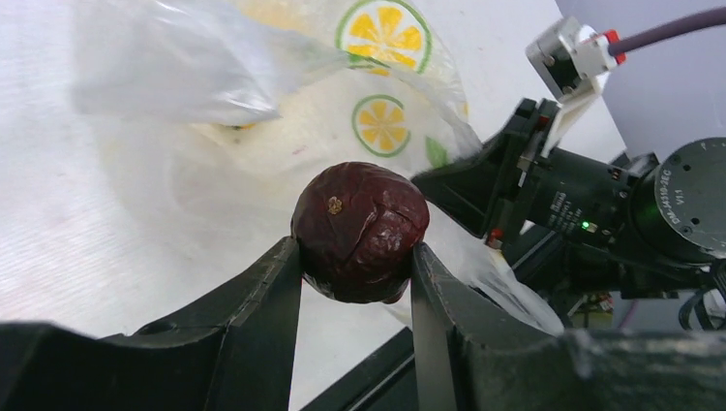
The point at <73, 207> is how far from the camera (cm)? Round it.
30
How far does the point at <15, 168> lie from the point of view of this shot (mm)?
285
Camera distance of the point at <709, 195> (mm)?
193
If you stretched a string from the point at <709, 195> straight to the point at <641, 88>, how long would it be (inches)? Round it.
22
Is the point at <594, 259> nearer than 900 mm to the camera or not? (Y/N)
Y
